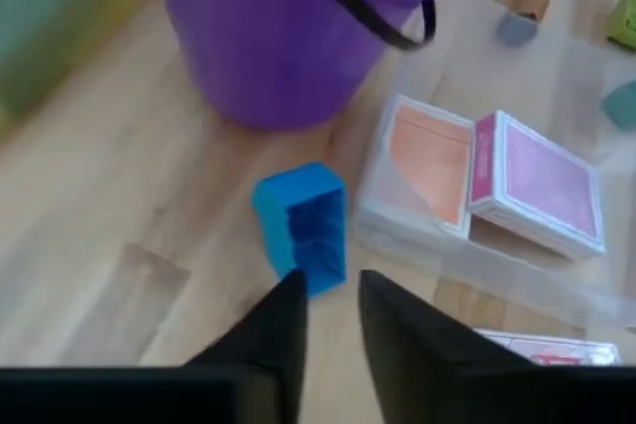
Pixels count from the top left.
hand move to the blue brick located at (299, 198)	11mm to the left, then 6mm up, then 68mm forward
the pink card box located at (533, 184) left or right of hand	right
